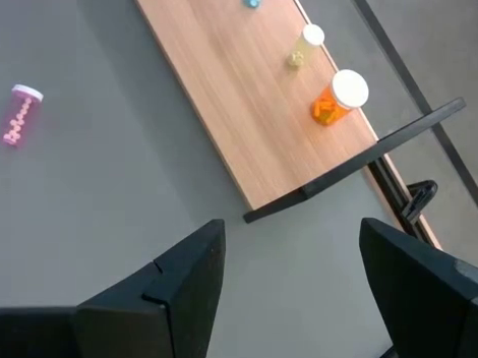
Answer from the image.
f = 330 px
Q1. What's the spacing between the jaw tips and the pink bottle @ (x=25, y=96) (cm)? Round it.
A1. Right now, the pink bottle @ (x=25, y=96) is 38 cm from the gripper tips.

Q2. how far forward must the claw go to be level with the smaller pale bottle @ (x=310, y=39)
I need it in cm. Round it.
A2. Depth-wise, along the approach, the smaller pale bottle @ (x=310, y=39) lies in front of the fingers by 31 cm.

Q3. Tool frame: the smaller pale bottle @ (x=310, y=39)'s up/down offset from the tool axis (cm)? Round it.
A3. The vertical component of the smaller pale bottle @ (x=310, y=39)'s offset from the gripper axis, in the wrist image, is 7 cm up.

Q4. Whether the smaller pale bottle @ (x=310, y=39) is to the gripper's right.
A4. yes

